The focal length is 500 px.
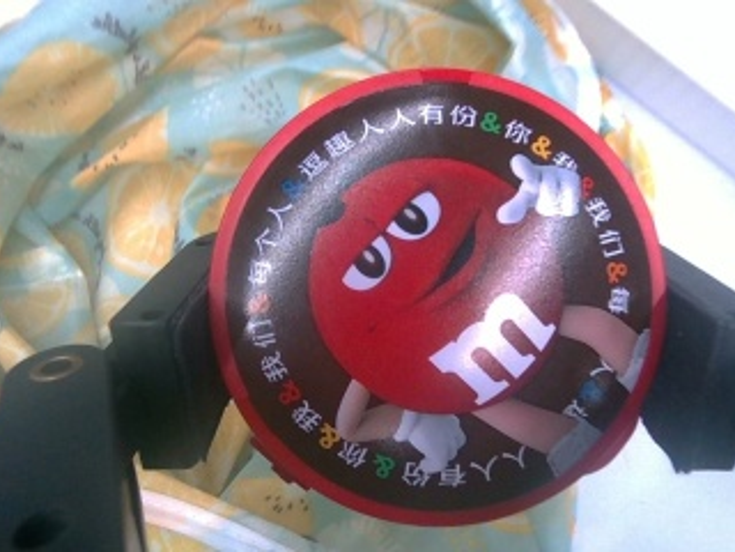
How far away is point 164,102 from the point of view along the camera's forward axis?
202 millimetres

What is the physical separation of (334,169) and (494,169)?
2.5cm

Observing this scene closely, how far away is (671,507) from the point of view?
0.184 metres

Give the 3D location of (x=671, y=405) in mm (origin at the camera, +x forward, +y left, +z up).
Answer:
(79, -49, -21)

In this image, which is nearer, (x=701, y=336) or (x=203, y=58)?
(x=701, y=336)

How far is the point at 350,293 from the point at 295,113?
12.5 centimetres

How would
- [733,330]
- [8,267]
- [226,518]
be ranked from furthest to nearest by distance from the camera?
1. [8,267]
2. [226,518]
3. [733,330]

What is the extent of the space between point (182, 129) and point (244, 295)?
0.124 metres

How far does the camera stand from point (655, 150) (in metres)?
0.204

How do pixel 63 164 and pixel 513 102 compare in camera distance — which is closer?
pixel 513 102

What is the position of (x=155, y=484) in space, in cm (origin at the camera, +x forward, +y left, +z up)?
(13.7, 5.8, -5.6)

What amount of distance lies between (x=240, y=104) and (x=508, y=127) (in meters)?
0.130

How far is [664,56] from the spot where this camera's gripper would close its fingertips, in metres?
0.136

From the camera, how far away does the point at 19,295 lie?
0.613ft

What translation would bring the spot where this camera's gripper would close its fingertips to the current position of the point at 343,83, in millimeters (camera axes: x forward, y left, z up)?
(72, 23, 72)

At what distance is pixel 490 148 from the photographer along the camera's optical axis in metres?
0.078

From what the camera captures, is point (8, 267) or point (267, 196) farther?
point (8, 267)

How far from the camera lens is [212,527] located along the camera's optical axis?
5.17 inches

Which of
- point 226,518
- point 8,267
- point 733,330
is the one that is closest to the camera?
point 733,330

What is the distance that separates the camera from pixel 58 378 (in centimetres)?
6.9

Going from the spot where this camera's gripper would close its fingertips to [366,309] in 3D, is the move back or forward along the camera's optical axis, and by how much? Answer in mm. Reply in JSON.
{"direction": "back", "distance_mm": 31}

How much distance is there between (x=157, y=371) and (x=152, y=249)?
14.1 cm

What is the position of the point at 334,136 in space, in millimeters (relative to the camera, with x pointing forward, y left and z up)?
(78, 5, 22)

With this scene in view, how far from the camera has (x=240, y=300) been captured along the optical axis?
0.266 feet

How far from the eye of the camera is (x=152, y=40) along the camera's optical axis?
0.610 feet

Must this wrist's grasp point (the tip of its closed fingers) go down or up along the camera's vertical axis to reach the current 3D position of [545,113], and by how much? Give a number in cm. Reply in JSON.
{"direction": "up", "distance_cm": 2.7}

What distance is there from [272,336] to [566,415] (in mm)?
49
